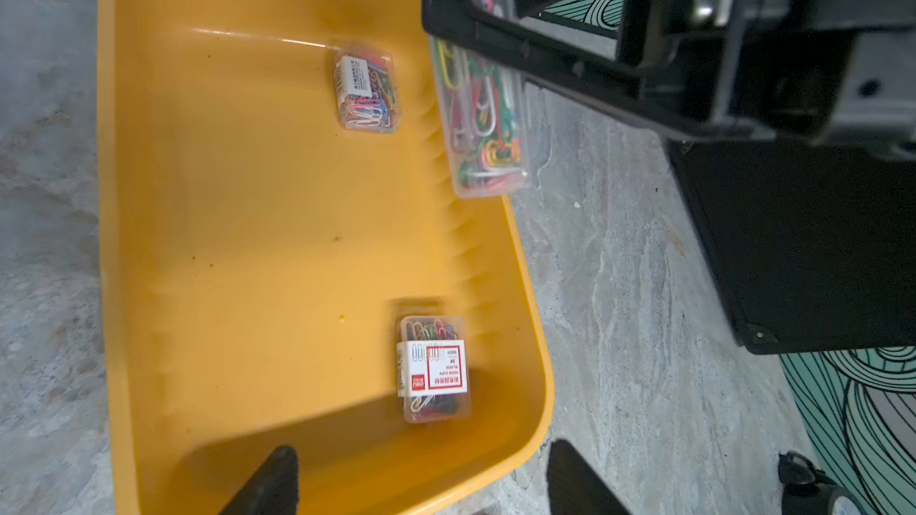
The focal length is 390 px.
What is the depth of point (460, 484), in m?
0.221
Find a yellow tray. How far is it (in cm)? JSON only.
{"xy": [286, 231], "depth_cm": 28.6}
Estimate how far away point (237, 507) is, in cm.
7.3
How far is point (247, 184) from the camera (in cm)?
28.4
